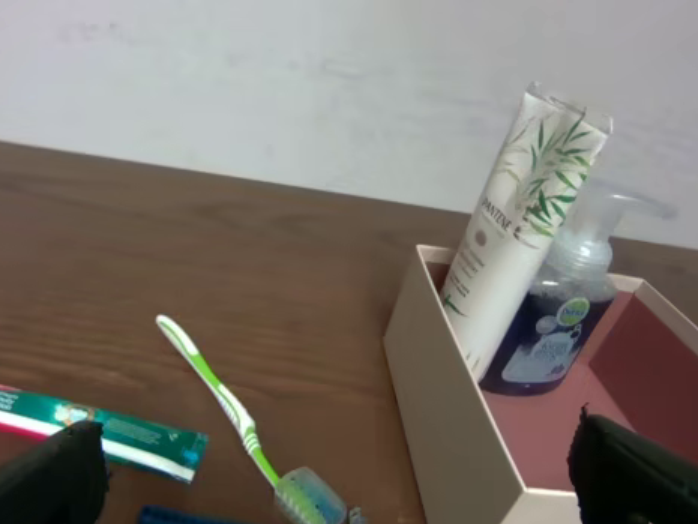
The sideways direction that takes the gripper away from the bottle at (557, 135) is left.
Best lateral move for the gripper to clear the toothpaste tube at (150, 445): right.
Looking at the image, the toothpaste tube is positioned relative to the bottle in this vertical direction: down.
